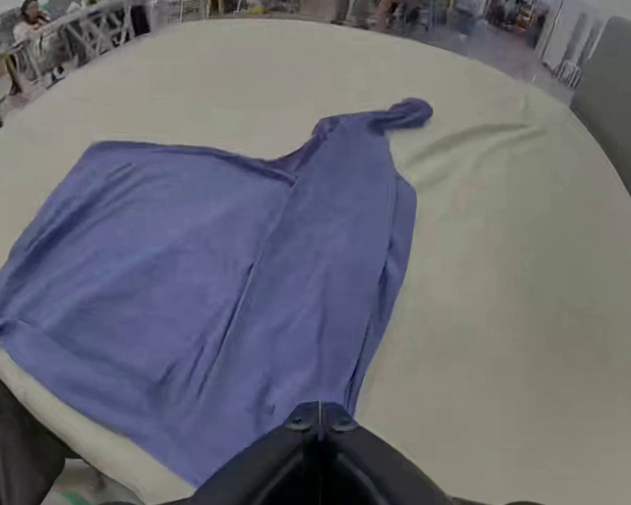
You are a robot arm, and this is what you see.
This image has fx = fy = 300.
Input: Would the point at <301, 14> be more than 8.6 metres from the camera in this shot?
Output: Nope
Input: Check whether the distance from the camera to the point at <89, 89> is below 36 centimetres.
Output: Nope
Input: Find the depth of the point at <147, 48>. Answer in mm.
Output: 864 millimetres
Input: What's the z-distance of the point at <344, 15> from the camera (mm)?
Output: 2995 millimetres
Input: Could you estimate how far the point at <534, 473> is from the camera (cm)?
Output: 17.6 centimetres
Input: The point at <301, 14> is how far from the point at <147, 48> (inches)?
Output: 153.0 inches
